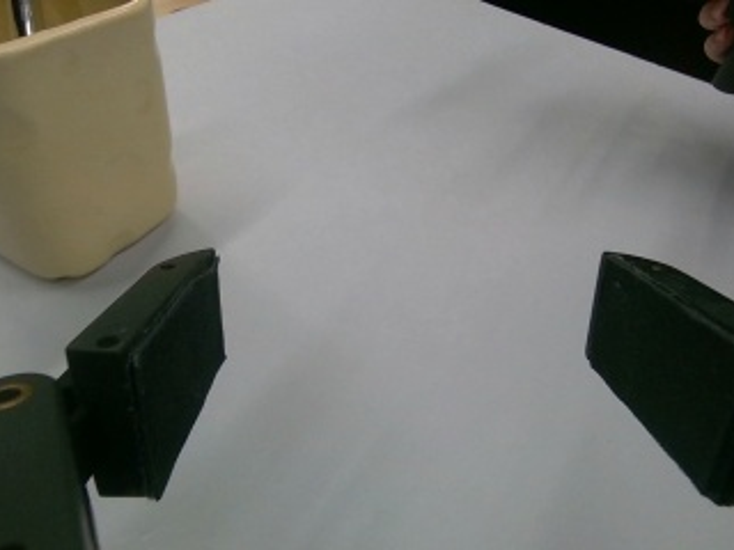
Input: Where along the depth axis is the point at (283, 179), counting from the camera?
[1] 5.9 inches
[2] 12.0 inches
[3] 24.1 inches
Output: 2
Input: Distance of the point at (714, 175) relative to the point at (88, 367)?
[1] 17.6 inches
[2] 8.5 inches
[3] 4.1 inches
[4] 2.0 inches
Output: 1
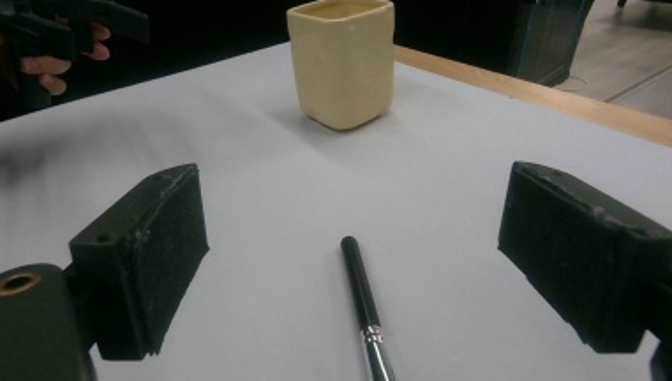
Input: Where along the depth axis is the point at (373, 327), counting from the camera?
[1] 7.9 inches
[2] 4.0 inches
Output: 1
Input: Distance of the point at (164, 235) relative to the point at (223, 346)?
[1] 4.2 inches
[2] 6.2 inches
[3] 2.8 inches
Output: 2
